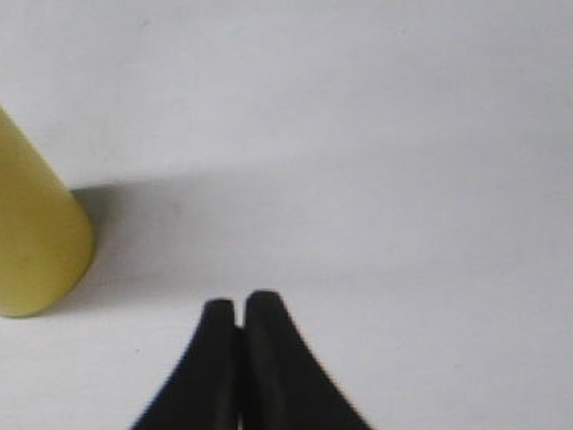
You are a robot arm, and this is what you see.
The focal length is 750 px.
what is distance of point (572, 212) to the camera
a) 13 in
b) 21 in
a
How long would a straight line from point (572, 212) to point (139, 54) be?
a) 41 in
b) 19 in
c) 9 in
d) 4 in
c
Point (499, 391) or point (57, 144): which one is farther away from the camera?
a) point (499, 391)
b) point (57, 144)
b
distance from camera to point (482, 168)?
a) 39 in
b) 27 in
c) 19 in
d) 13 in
d
